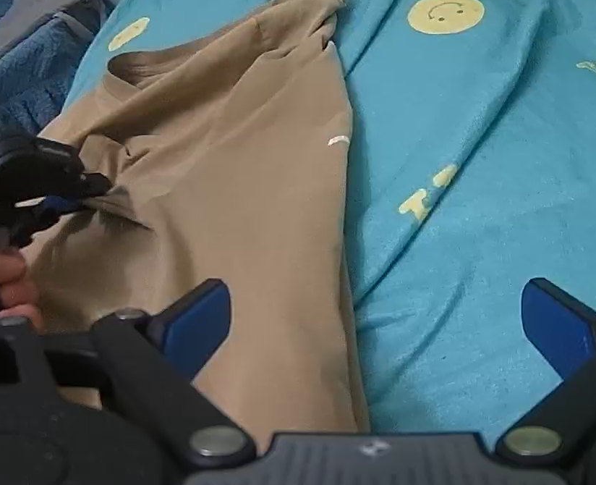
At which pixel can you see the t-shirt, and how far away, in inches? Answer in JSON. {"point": [239, 145], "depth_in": 14}
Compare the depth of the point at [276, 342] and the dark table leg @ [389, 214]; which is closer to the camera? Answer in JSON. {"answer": null}
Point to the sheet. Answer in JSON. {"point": [550, 145]}
